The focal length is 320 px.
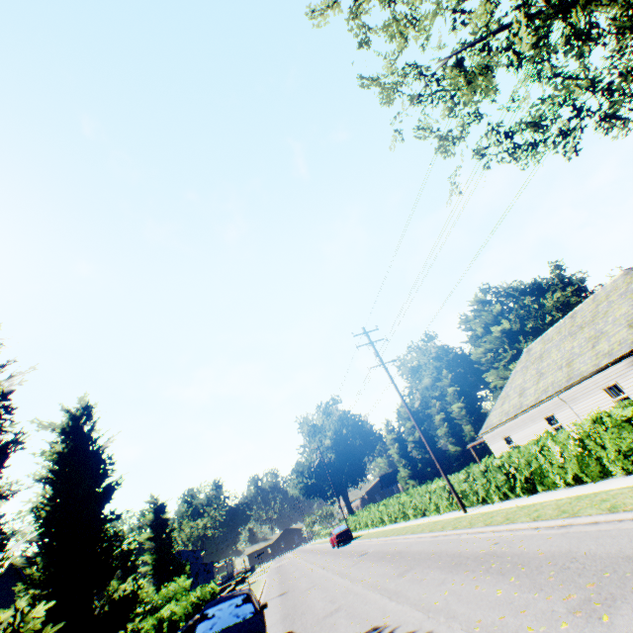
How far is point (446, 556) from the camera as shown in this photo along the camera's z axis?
10.3m

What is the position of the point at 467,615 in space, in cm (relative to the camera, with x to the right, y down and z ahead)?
(275, 545, 576)

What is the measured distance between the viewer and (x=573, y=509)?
855 cm

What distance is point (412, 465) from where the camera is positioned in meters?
48.4

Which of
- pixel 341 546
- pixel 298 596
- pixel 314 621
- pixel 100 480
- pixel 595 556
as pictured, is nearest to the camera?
pixel 595 556

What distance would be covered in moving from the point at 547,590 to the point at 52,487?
608 inches

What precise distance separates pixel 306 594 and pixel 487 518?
9251mm

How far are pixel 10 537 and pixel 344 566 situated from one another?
16697 millimetres

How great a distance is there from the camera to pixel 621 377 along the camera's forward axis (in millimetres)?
17109

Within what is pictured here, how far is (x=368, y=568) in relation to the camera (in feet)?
47.1

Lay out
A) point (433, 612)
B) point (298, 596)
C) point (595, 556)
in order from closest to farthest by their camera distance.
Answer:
point (595, 556) < point (433, 612) < point (298, 596)

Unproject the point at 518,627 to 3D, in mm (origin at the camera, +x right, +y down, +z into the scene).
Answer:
(2996, 4607, 4688)

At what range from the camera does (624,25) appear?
9.03 meters

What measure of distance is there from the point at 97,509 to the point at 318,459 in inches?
2305

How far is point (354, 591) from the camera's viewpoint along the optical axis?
1125 centimetres

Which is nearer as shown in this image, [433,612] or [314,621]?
[433,612]

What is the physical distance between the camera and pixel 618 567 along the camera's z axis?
5.05m

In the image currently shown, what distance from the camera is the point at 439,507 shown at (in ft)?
65.9

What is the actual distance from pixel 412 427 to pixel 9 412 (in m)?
52.8

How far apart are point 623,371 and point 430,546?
14038 millimetres

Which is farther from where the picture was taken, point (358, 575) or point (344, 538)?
point (344, 538)

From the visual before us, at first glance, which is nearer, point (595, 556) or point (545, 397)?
point (595, 556)

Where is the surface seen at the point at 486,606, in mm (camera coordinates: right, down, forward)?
(3090, 5288, 5766)
